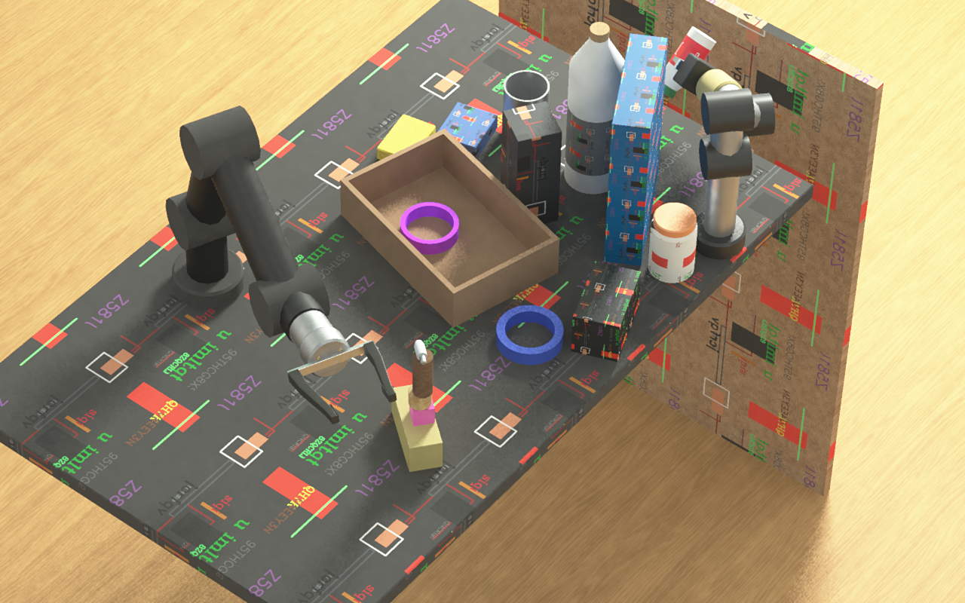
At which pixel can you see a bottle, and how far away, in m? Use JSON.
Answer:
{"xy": [592, 111], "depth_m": 5.476}

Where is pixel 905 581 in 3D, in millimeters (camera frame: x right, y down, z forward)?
(739, 490, 6212)

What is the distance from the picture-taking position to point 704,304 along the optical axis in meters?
6.239

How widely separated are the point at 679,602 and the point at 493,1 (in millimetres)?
1596

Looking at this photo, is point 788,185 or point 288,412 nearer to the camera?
point 288,412

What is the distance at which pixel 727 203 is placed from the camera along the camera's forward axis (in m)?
5.442

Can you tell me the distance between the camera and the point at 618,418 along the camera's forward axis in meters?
6.465

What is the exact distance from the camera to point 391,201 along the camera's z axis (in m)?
5.582

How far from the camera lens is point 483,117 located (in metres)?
5.681

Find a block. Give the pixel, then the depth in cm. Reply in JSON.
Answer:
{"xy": [416, 438], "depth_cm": 517.5}

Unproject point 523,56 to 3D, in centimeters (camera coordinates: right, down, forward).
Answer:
(6.7, -40.1, 582.4)

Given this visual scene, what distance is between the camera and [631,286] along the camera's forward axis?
210.99 inches

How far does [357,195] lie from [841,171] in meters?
0.839

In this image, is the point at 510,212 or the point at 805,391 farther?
the point at 805,391

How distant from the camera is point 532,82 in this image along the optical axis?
5.655 m

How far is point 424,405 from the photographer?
16.939 ft

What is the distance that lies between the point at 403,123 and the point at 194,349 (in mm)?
560

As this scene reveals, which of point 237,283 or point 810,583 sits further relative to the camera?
point 810,583

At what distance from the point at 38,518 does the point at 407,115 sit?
1.126 meters
